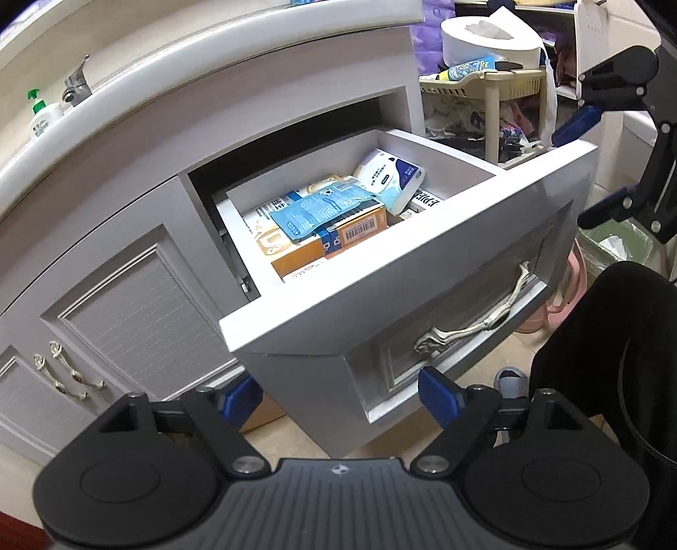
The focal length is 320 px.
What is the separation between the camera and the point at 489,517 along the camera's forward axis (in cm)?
4.2

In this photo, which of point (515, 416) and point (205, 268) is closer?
point (515, 416)

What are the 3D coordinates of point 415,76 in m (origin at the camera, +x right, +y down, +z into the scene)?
(0.096, -0.272, 0.328)

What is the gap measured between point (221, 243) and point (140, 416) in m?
0.310

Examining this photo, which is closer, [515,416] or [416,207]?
[515,416]

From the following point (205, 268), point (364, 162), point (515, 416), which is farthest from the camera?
point (364, 162)

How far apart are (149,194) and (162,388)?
31.6 cm

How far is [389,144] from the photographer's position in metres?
0.383

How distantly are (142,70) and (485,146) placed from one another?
1.756ft

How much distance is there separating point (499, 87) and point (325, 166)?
1.104ft

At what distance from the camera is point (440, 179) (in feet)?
1.122

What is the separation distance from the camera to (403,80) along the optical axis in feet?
1.063

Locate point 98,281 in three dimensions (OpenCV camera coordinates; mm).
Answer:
(-275, -12, 287)

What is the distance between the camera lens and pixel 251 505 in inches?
1.89

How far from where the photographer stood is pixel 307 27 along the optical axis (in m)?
0.225

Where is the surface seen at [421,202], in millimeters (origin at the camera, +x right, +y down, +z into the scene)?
(99, -108, 368)

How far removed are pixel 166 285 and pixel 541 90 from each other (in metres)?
0.772

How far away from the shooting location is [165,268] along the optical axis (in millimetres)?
330

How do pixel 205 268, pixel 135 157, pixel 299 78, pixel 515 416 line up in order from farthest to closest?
pixel 205 268
pixel 299 78
pixel 135 157
pixel 515 416

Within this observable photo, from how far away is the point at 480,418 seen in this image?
75 mm

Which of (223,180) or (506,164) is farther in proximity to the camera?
(506,164)

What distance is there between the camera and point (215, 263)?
35.7 cm

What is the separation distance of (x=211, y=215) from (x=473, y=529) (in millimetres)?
392
